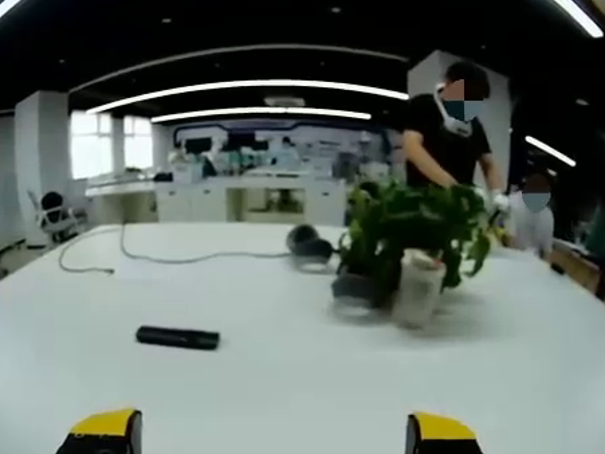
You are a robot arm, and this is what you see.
Query: Say the depth of point (287, 366). Tell me briefly.
Result: That's 37.7 centimeters.
Query: Which one is more in the foreground, point (63, 280) or point (428, 255)? Tell me briefly.
Result: That's point (428, 255).
Query: How far is point (232, 229) from where the picture was taken? Tell me briefly.
Result: Close to 110.2 centimeters.
